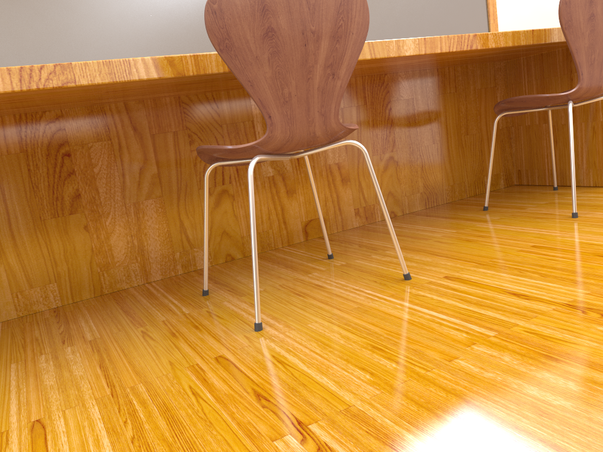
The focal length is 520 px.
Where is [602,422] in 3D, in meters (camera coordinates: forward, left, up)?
(0.63, -0.36, -0.24)

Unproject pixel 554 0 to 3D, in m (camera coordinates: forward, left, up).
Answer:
(2.85, -1.38, 1.23)

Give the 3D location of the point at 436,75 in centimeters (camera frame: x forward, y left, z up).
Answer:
(213, -55, 61)

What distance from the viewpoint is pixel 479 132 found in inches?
89.6

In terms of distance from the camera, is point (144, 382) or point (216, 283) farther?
point (216, 283)

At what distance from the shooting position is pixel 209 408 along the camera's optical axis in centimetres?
81

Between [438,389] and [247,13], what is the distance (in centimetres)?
78

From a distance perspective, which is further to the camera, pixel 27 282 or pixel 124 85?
pixel 27 282

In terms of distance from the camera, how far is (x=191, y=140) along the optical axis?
167 cm

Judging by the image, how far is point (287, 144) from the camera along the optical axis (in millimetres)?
1154

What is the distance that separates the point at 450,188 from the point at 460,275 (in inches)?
40.7

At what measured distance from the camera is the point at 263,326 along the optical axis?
112 centimetres

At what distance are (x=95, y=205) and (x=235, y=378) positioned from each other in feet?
2.90

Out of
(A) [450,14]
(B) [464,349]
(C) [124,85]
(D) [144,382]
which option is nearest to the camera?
(B) [464,349]

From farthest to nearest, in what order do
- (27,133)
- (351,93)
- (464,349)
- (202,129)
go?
1. (351,93)
2. (202,129)
3. (27,133)
4. (464,349)

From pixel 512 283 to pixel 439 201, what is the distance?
1.08 m

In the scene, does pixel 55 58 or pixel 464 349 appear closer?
pixel 464 349

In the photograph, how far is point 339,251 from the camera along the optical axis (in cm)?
168

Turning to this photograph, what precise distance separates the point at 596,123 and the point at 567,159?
19 centimetres

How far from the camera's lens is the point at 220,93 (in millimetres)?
1704

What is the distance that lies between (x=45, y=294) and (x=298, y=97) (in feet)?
3.14

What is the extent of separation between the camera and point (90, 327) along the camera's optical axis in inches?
51.0

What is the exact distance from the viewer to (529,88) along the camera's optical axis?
224 centimetres
